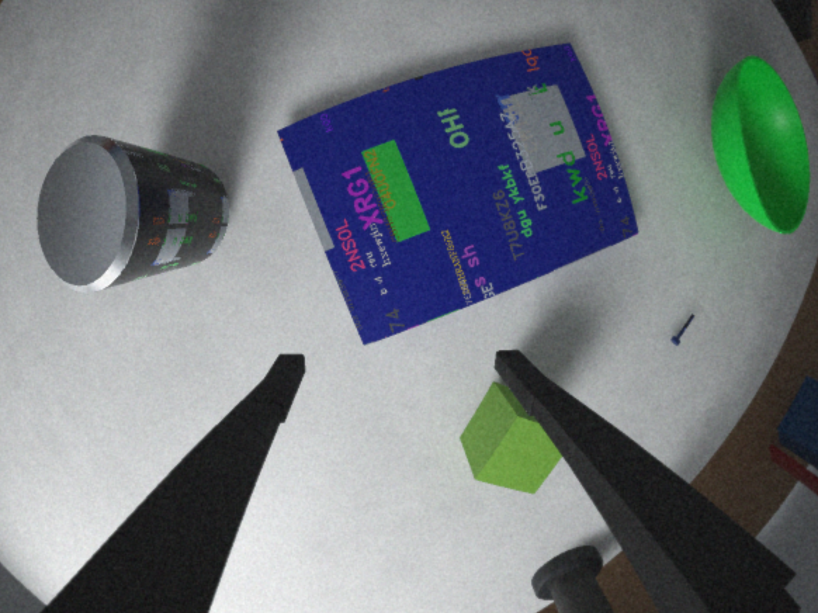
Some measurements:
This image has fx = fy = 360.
The lateral shift required before the jaws line up with the cube near (508, 443) is 75 millimeters right.
Relative to the camera, the book near (460, 186) sits at a depth of 215 millimeters.
The arm's lateral step to align the jaws with the book near (460, 186) is 44 millimeters right.
In this camera frame, the fingers aim at the cube near (508, 443) once they move down.
To reach the can near (127, 214), the hand has to go left.
The Euclidean distance from the gripper fingertips to point (104, 228) is 136 millimeters.
To bring the fingertips to the bowl near (735, 149), the gripper must move 268 millimeters right, 125 millimeters up and 60 millimeters forward.
